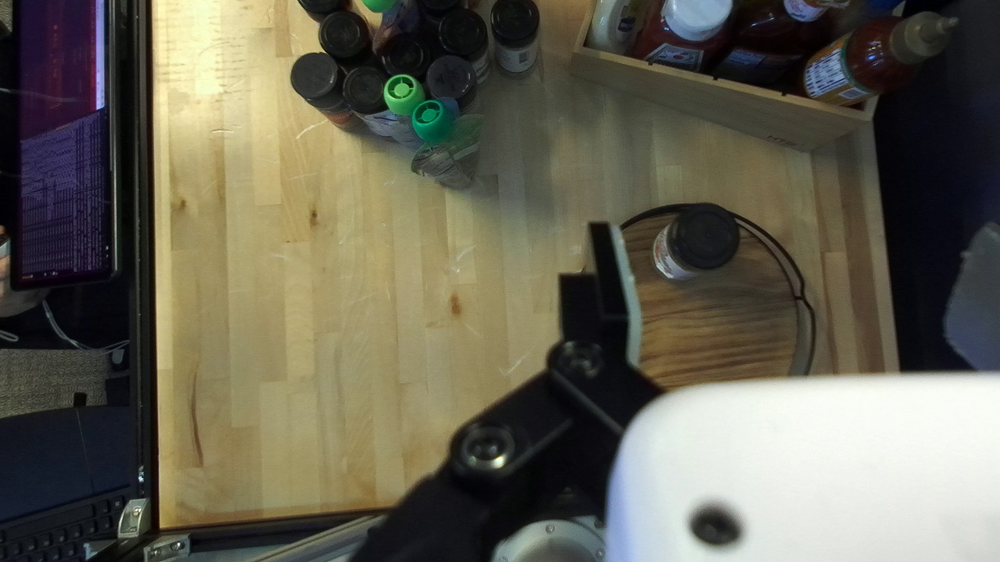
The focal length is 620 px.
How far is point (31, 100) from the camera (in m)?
0.70
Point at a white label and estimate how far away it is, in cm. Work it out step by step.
Location: (681, 58)
Edges: (650, 52), (701, 61)
Span in the image = sqrt((701 - 650)**2 + (61 - 52)**2) = 52 px
True span ~ 4.9 cm
Depth = focal length * true span / span in the image = 620 * 4.9 / 52 = 58.4 cm
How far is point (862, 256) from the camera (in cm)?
65.5
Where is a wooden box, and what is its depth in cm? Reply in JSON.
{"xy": [795, 122], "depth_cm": 58.9}
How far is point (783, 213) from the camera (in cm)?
65.6
